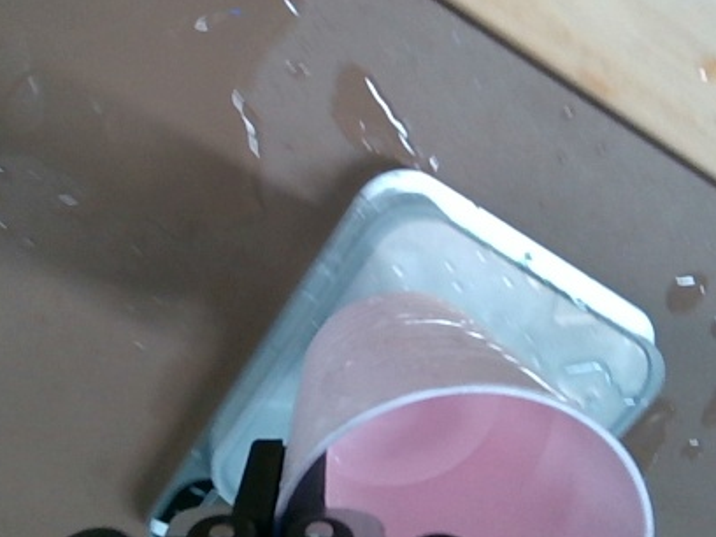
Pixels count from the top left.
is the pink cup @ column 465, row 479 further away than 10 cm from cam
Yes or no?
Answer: Yes.
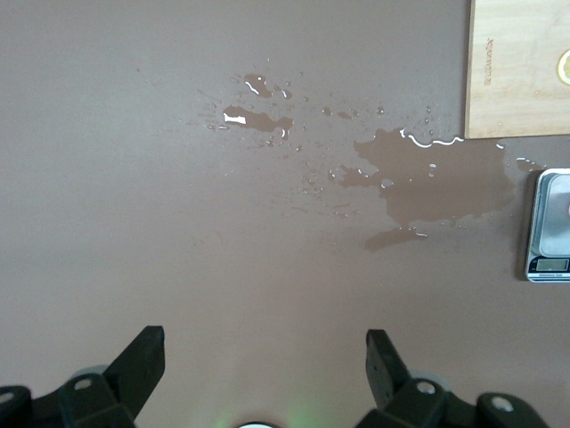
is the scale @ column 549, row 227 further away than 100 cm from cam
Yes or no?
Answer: No.
